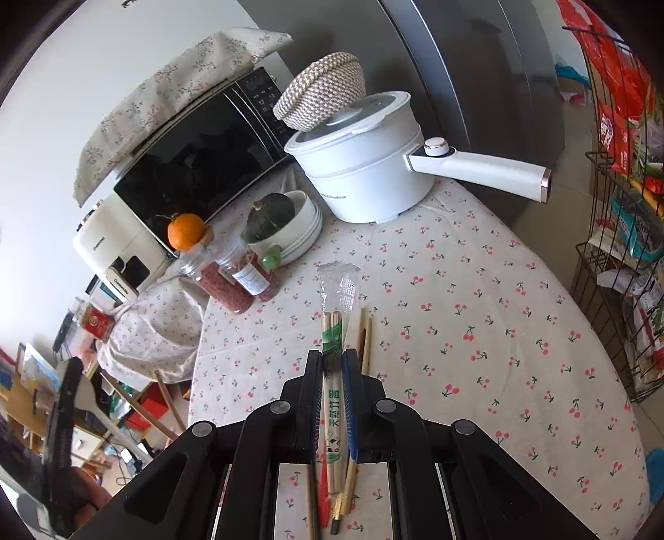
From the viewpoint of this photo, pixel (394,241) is 39.1cm away.
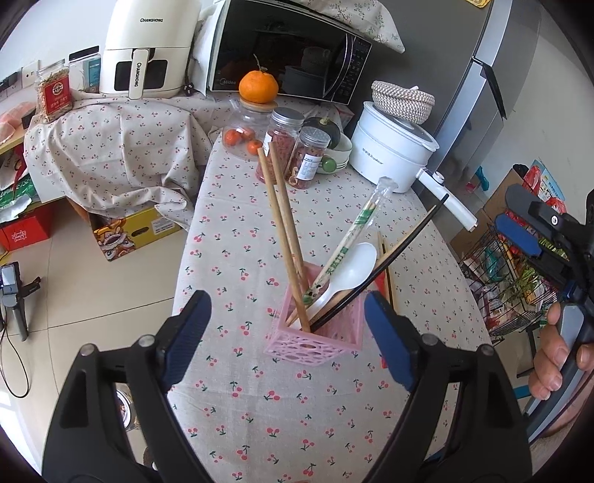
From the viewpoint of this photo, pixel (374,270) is 20.7cm away.
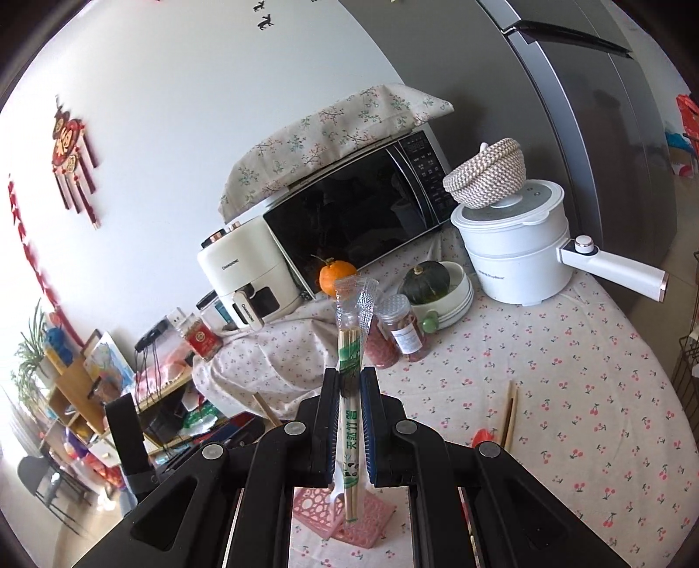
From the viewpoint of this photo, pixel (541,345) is 35.4cm away.
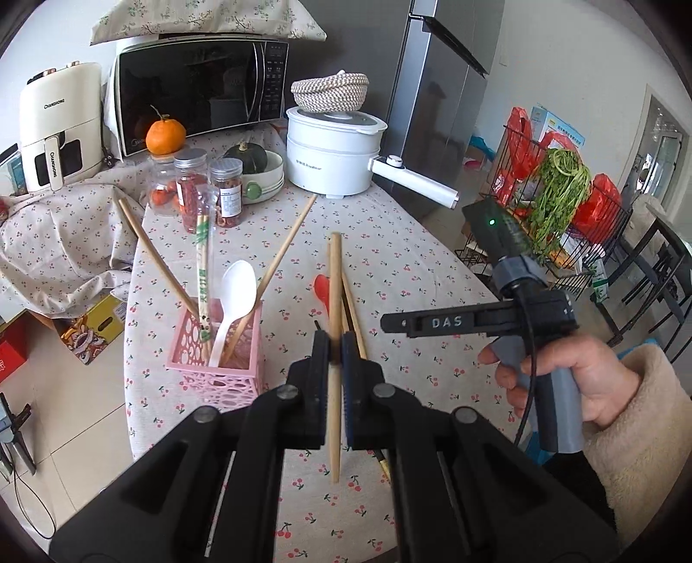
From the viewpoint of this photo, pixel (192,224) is 43.0cm away.
